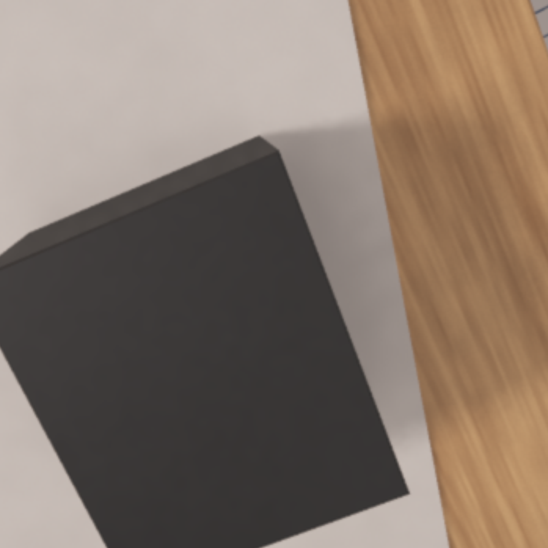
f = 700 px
Please tell me the depth of the box at (192, 366) as seen from the camera.
roughly 208mm
Could you check which is nearer to the camera, the point at (528, 264) or the point at (19, 355)?
the point at (19, 355)
What's the z-distance of the point at (463, 350) from the camera?
roughly 303mm
Report the depth value at the point at (278, 349).
roughly 209mm
